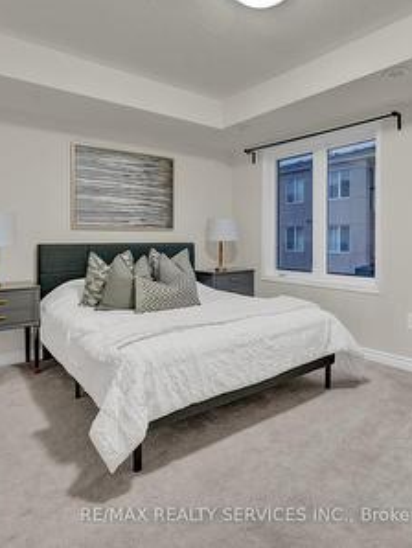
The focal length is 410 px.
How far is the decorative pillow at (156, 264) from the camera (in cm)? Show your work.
Edge pixels: (159, 251), (152, 278)
Physical size ≈ 26.8 cm
Apparent size = √((159 − 152)² + (278 − 251)²) = 28 px
Depth = focal length × physical size ÷ apparent size = 410 × 26.8 ÷ 28 = 392.4 cm
